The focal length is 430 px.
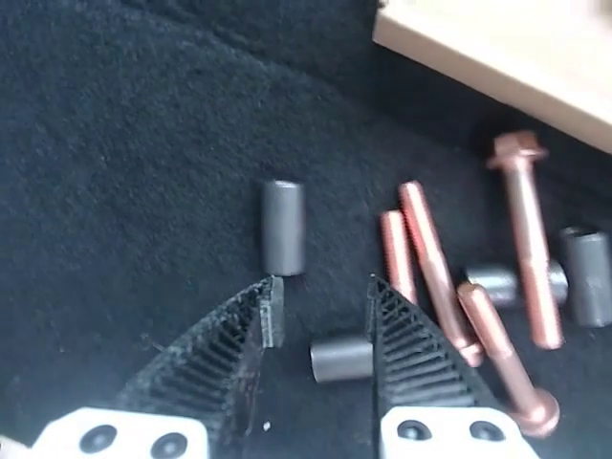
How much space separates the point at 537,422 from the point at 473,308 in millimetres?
52

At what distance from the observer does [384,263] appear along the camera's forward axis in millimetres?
178

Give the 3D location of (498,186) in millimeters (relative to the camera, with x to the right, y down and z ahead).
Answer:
(76, -14, 169)

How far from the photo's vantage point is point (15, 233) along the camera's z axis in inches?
7.62

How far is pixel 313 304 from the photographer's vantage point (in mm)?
185

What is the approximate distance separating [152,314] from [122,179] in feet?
0.198

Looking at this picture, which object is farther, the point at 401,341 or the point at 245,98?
the point at 245,98

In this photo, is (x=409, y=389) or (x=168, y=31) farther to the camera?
(x=168, y=31)

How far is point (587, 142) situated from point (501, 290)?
0.205 ft

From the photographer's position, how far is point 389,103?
0.167 m

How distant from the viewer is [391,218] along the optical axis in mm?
168

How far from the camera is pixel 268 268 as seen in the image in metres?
0.174

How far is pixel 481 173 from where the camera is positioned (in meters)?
0.168

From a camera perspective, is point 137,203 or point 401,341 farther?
point 137,203

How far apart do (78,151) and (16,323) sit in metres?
0.088

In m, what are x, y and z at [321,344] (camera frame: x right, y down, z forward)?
(0.008, 0.050, 0.179)

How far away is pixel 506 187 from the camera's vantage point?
0.528 feet

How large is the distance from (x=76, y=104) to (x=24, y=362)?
4.89 inches

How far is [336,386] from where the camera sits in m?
0.193

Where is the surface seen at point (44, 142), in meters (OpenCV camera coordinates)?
(-0.109, -0.034, 0.185)

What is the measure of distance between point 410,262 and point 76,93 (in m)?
0.153
